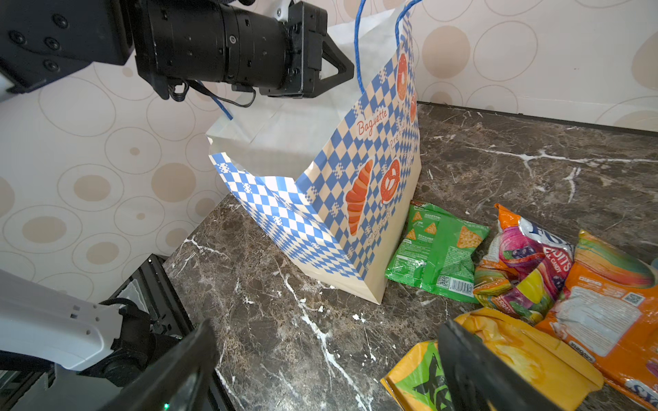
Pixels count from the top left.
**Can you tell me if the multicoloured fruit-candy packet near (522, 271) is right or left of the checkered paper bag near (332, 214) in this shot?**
right

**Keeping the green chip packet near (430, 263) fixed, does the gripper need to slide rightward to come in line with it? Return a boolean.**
true

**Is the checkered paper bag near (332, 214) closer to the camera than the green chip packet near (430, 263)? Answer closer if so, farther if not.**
closer

